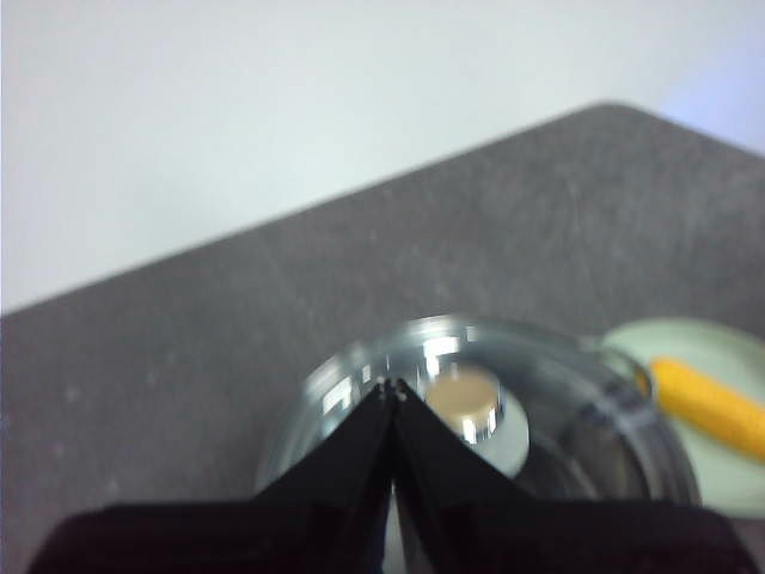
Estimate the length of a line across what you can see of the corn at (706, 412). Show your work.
Real size: about 4.5 cm
Edges: (698, 429), (722, 384)
Apparent size = sqrt((722 - 698)^2 + (429 - 384)^2) = 51 px
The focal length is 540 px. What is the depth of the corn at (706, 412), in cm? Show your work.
Distance from the camera = focal length * real size / apparent size = 540 * 4.5 / 51 = 47.6 cm
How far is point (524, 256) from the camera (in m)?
0.691
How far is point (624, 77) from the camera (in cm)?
100.9
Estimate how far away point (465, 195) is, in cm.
82.0
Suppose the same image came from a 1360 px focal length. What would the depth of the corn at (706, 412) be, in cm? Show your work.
Distance from the camera = focal length * real size / apparent size = 1360 * 4.5 / 51 = 120.0 cm
